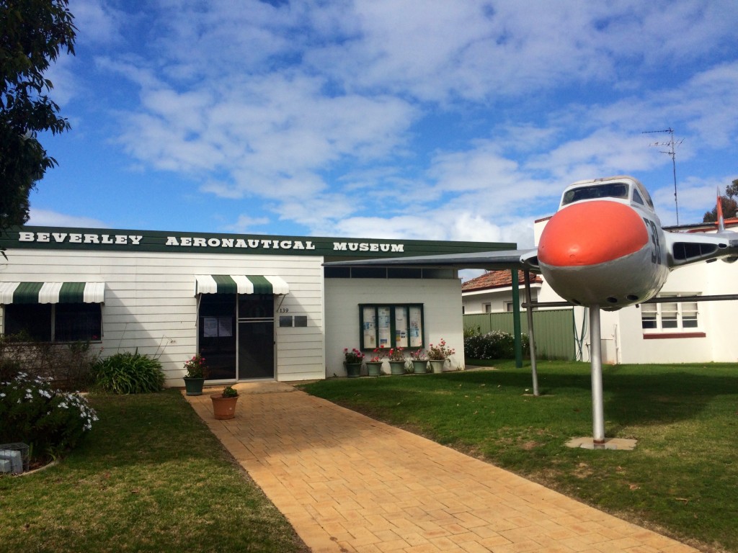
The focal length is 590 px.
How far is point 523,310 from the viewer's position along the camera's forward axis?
76.9ft

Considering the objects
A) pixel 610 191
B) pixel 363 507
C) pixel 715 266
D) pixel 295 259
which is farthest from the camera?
pixel 715 266

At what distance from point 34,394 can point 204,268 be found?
26.7 feet

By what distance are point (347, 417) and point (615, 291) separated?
17.2 feet

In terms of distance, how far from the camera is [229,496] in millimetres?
5562

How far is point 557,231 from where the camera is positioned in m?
6.54

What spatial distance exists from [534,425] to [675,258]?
9.80 feet

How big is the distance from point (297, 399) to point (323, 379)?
10.5 feet

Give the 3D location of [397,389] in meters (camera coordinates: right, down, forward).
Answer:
(0.61, 2.43, 12.53)

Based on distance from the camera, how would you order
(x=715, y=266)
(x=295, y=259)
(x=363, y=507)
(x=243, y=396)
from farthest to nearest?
(x=715, y=266)
(x=295, y=259)
(x=243, y=396)
(x=363, y=507)

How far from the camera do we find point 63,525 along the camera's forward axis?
4.70 m

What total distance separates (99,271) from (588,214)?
11707 mm

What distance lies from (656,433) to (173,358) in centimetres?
1104

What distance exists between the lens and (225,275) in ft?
49.5

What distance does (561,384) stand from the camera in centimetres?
1268

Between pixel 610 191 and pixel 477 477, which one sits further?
pixel 610 191

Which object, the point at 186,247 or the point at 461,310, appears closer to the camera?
the point at 186,247

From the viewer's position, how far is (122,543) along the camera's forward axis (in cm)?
436

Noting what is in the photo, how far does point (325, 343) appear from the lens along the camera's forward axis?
16422 mm

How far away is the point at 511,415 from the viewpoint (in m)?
9.07

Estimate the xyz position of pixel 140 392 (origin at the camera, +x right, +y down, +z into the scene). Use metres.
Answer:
(-5.18, 2.63, 13.26)

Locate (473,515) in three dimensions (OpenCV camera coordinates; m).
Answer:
(0.91, 2.07, 5.08)

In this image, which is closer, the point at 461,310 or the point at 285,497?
the point at 285,497
